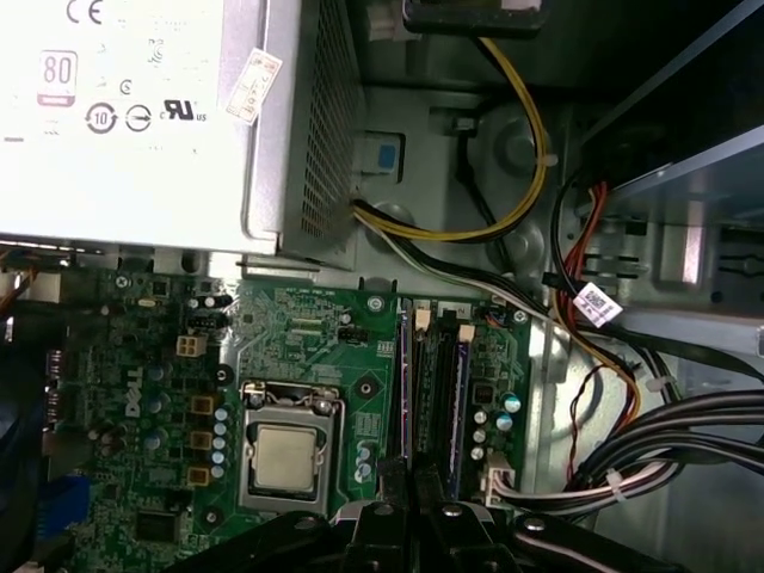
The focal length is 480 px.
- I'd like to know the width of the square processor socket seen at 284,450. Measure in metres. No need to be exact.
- 0.03 metres
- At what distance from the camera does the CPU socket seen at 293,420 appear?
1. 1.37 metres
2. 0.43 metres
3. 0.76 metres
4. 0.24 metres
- 4.
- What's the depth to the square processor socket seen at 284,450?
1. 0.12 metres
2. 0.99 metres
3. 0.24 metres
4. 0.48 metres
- 3.
